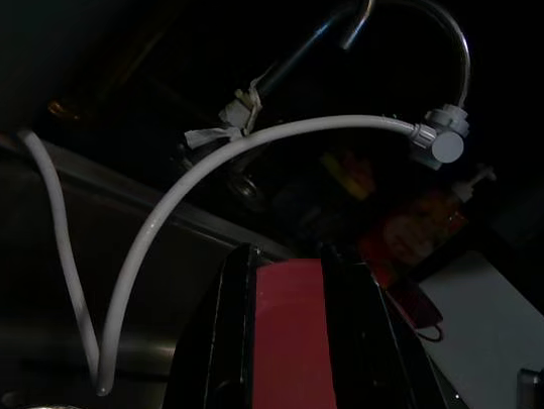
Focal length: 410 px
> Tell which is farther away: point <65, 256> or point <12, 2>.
Point <65, 256>.
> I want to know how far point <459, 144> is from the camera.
36.6 cm.
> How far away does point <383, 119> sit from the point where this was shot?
36.1 cm.
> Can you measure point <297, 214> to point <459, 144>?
28.4 cm.
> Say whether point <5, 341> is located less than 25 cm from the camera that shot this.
No.
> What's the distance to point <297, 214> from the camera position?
61.0 cm.
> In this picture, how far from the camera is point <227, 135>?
42.3 cm.
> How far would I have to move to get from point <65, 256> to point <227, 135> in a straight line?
19.2 cm.
